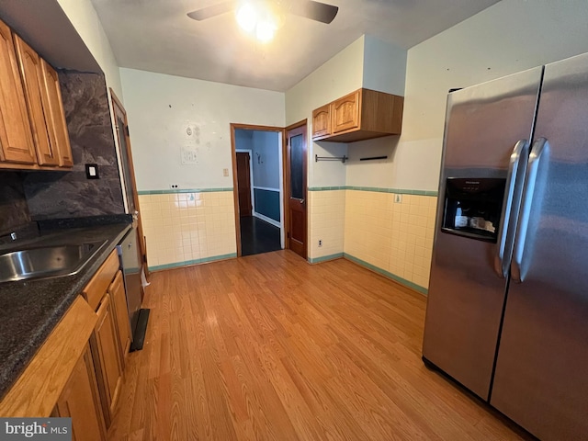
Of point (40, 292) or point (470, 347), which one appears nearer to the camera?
point (40, 292)

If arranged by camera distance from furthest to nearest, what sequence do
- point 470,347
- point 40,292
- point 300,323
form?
point 300,323
point 470,347
point 40,292

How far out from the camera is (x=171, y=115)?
3070 mm

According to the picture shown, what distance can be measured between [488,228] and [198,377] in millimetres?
1985

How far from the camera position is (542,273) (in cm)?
107

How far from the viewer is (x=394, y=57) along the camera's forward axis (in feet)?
8.05

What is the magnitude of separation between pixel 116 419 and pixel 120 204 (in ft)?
5.35

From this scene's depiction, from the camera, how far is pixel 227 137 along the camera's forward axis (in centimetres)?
342

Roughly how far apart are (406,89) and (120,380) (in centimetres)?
342

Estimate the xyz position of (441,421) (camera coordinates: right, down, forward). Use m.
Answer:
(0.80, 1.09, 1.30)

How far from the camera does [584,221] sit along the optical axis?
3.16ft

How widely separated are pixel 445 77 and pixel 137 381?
11.3ft

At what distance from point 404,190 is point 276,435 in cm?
240

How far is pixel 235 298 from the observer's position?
8.44ft

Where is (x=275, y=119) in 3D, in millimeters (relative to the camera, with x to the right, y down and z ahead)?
(-294, -1573, 3729)

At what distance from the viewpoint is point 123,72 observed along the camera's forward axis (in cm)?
282

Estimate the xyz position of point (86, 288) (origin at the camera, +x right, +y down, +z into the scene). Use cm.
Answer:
(-91, 30, 104)

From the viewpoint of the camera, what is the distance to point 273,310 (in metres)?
2.35

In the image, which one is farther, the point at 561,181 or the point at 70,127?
the point at 70,127

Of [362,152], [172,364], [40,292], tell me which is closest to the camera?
[40,292]

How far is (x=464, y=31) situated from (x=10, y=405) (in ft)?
10.7

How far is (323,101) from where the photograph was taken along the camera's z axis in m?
2.91

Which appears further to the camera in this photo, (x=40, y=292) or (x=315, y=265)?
(x=315, y=265)
